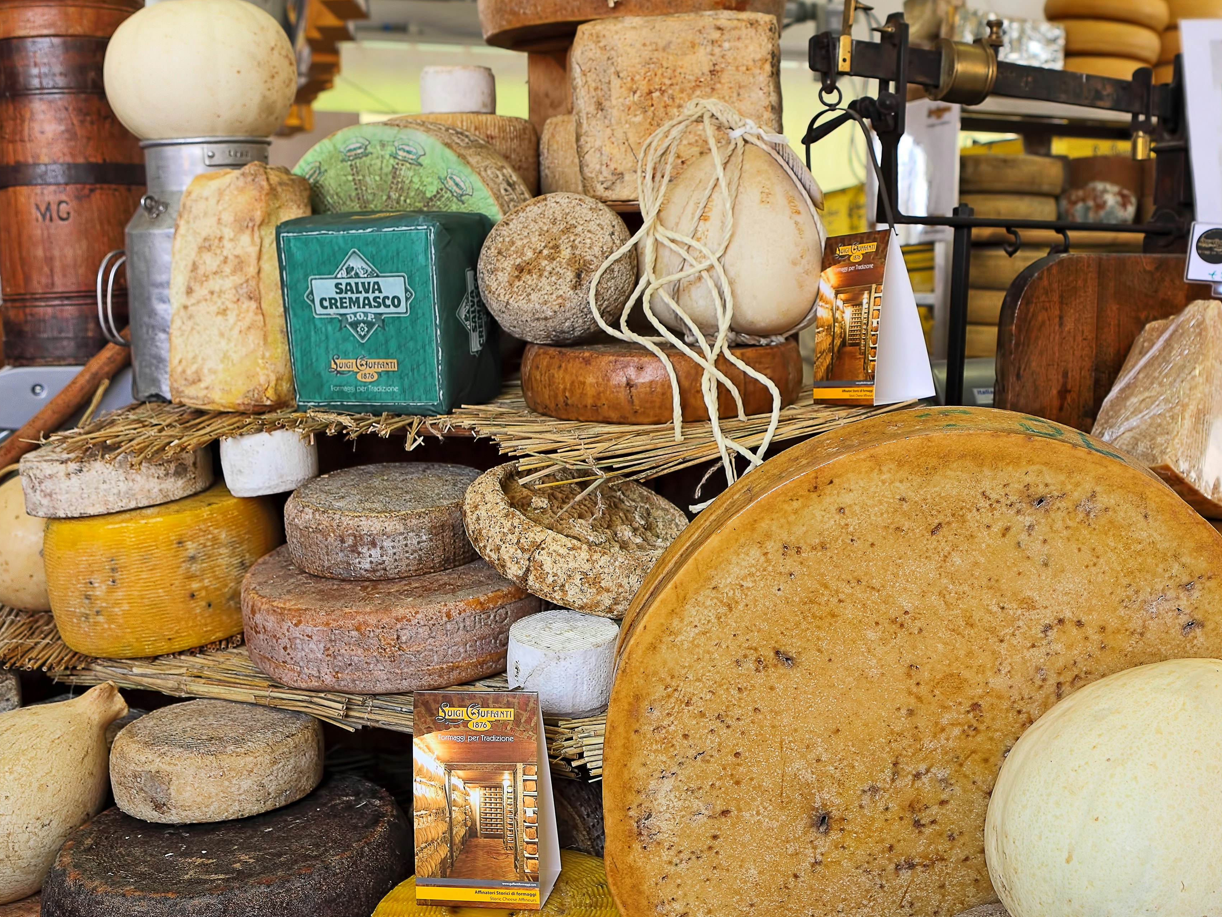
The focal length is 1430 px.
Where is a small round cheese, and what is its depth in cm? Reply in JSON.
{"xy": [1148, 827], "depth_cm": 92.1}
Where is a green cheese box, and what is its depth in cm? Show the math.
Pixel: (387, 310)
Opposite edges: (279, 228), (499, 391)
Size in pixels = √((499 - 279)² + (391 - 228)²) = 274 px
True size ≈ 26.4 cm
Depth = focal length × true size / size in pixels = 1430 × 26.4 / 274 = 137.8 cm
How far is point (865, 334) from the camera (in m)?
1.335
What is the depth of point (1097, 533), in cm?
107.2
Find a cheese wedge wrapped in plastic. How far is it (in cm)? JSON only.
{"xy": [1214, 417], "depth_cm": 131.4}
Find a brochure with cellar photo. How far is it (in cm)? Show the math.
Pixel: (481, 800)
Opposite edges: (469, 690), (493, 907)
Size in pixels = √((493 - 469)² + (907 - 690)²) = 218 px
True size ≈ 17.8 cm
Depth = focal length × true size / size in pixels = 1430 × 17.8 / 218 = 116.8 cm
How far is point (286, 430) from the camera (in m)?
1.439
